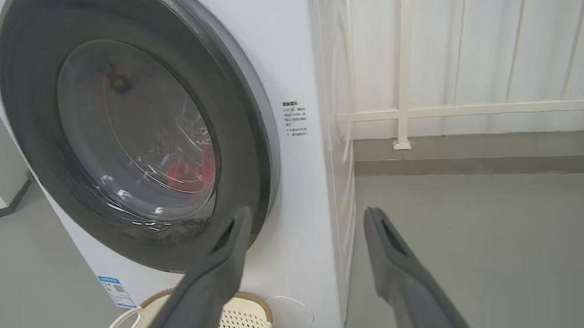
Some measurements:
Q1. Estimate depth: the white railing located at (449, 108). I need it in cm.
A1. about 124.9 centimeters

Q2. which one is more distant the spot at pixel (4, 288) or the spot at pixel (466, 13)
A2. the spot at pixel (466, 13)

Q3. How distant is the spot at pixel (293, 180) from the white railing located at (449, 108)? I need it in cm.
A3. about 109.8 centimeters

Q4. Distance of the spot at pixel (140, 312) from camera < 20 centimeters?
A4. no

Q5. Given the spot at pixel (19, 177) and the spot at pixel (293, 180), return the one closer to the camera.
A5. the spot at pixel (293, 180)

